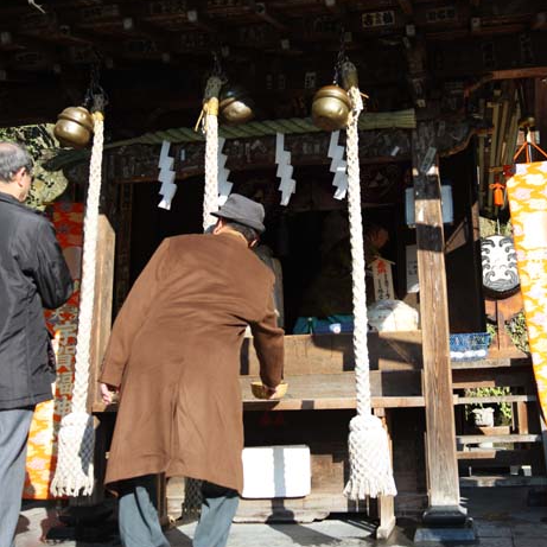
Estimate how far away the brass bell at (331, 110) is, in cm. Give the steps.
Endpoints: (333, 84), (333, 130)
Real size ≈ 30.0 cm
Size in pixels = 130 - 84 = 46 px
Focal length ≈ 680 px
Depth = focal length × real size / size in pixels = 680 × 30.0 / 46 = 443.5 cm
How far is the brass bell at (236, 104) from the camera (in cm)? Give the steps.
Endpoints: (234, 88), (234, 124)
Real size ≈ 25.6 cm
Size in pixels = 124 - 88 = 36 px
Depth = focal length × real size / size in pixels = 680 × 25.6 / 36 = 483.6 cm
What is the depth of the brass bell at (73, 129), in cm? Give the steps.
Endpoints: (73, 106), (73, 147)
Real size ≈ 30.1 cm
Size in pixels = 147 - 106 = 41 px
Depth = focal length × real size / size in pixels = 680 × 30.1 / 41 = 499.2 cm
